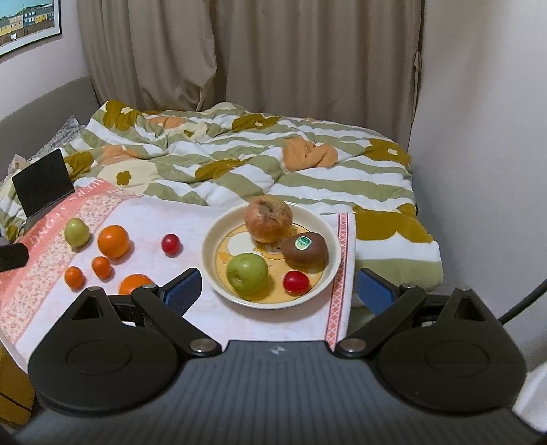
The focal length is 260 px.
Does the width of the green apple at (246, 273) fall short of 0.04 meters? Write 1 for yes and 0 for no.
0
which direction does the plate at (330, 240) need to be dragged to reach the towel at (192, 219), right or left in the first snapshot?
Left
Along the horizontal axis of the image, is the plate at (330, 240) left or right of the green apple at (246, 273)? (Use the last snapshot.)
Right
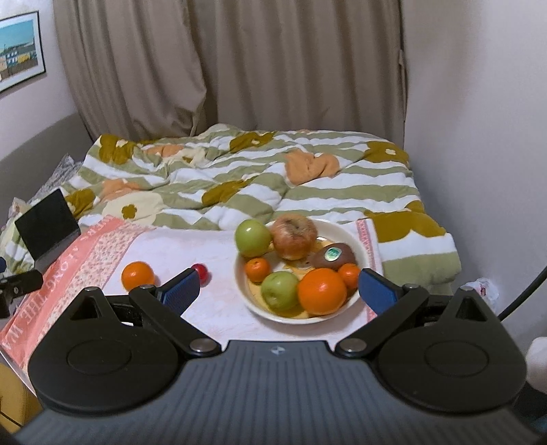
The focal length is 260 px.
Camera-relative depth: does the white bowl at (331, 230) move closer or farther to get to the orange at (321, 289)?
Closer
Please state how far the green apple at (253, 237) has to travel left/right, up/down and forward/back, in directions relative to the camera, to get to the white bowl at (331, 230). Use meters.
Right by 0.124 meters; up by 0.004 meters; forward by 0.056 meters
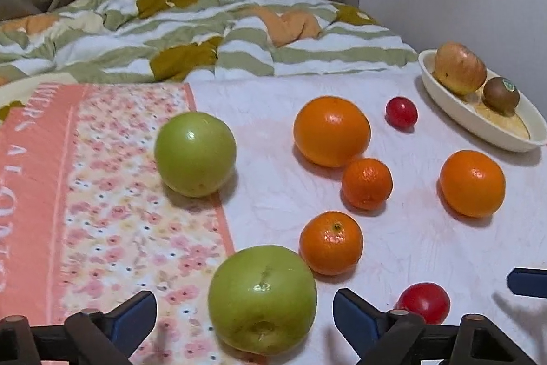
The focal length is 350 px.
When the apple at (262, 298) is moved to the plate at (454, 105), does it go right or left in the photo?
Right
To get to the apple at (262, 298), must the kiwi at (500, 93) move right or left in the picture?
Left
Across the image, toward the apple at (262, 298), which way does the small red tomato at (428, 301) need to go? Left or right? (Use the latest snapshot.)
Left
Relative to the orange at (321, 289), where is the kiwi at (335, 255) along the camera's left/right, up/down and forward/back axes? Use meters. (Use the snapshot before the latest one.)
Right by 0.029 meters; up by 0.028 meters; forward by 0.062 meters
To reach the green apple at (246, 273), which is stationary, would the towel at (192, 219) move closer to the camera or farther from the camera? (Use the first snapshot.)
Closer
